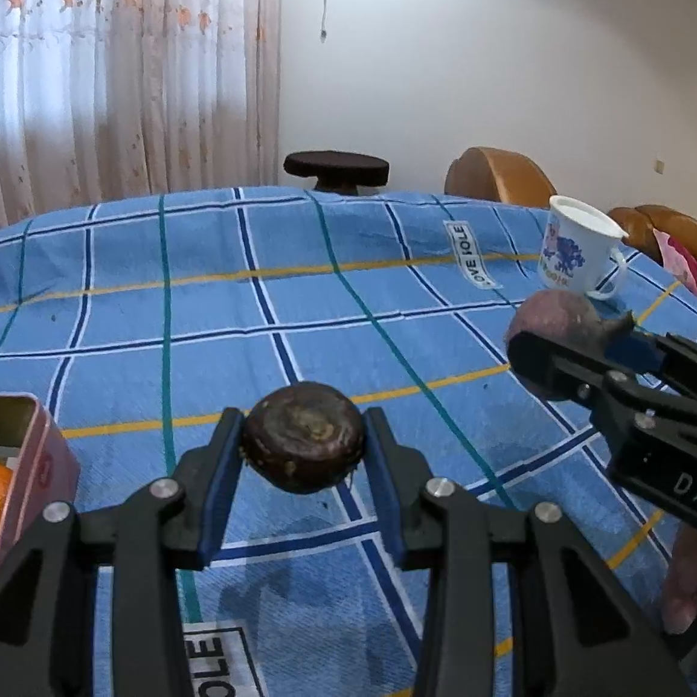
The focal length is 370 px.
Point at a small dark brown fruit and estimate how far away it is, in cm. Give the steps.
Pixel: (304, 430)
Opposite edges: (261, 401), (349, 473)
Size in pixels = √((349 − 261)² + (473 − 401)²) = 114 px
Actual size ≈ 3.5 cm
Depth = focal length × actual size ÷ size in pixels = 370 × 3.5 ÷ 114 = 11.4 cm
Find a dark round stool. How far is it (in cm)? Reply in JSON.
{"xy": [337, 172], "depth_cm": 185.5}
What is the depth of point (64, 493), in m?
0.14
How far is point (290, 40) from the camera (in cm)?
191.7
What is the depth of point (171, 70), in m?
1.20
